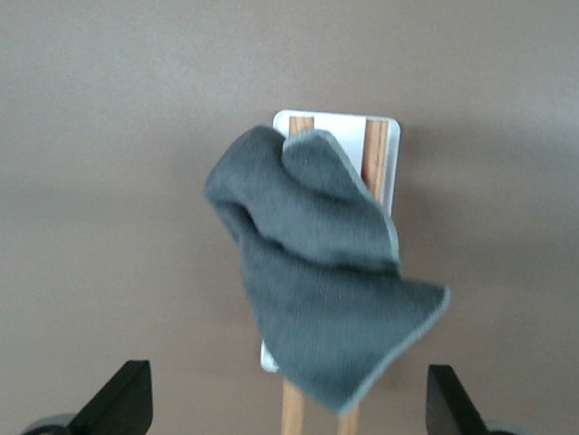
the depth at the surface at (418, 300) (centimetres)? 26.9 cm.
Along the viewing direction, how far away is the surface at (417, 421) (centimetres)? 45.0 cm.
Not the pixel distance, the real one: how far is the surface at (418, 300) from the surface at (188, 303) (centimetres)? 24.5 cm.
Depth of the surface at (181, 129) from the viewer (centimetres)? 40.8 cm.
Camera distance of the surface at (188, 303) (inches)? 17.5 in.
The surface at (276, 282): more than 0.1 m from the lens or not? Yes.
